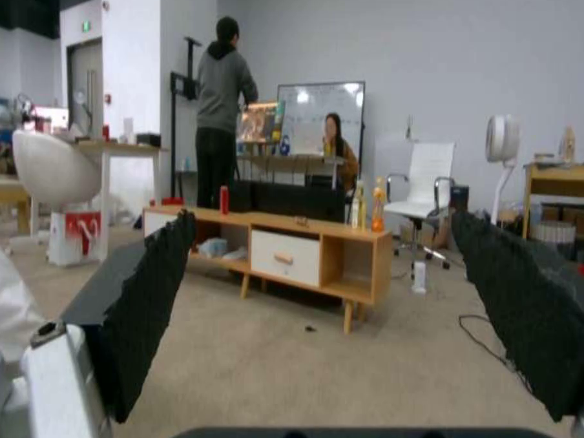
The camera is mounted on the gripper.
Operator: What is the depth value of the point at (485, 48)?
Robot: 3.79 m
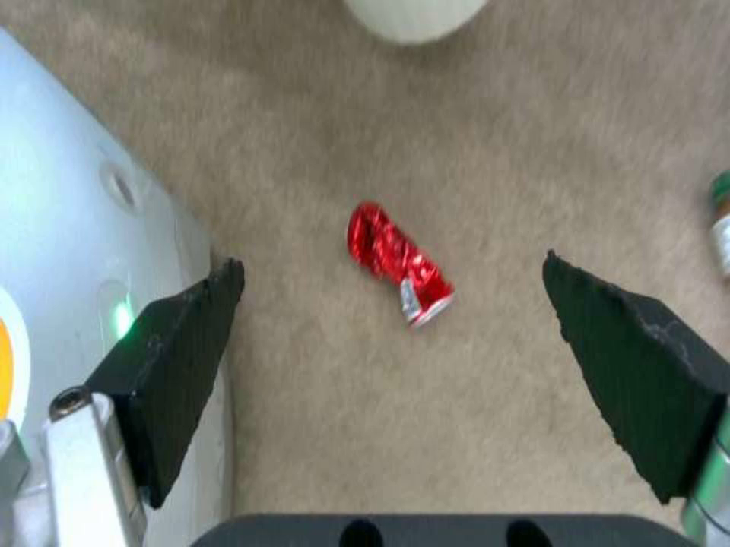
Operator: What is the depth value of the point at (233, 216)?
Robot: 0.45 m
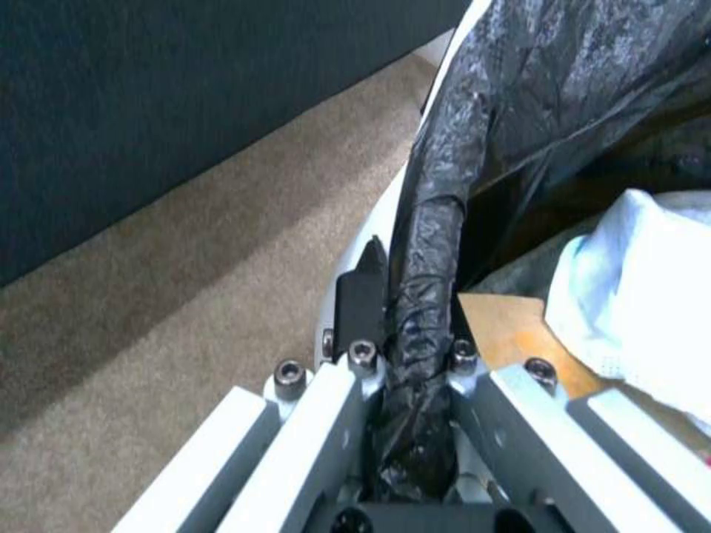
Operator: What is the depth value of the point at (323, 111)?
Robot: 0.62 m
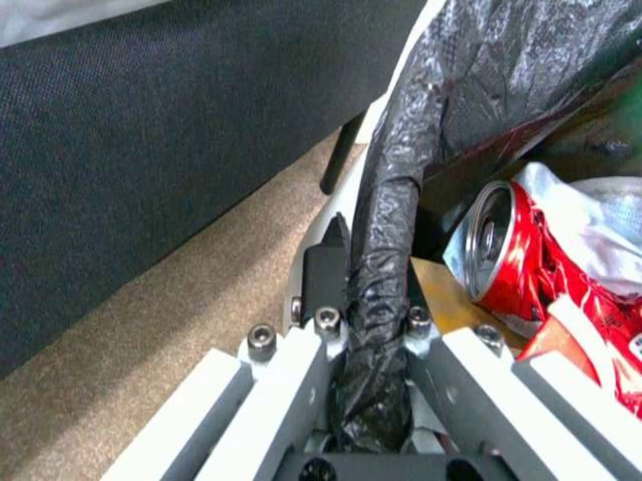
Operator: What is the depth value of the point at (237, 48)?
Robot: 0.17 m
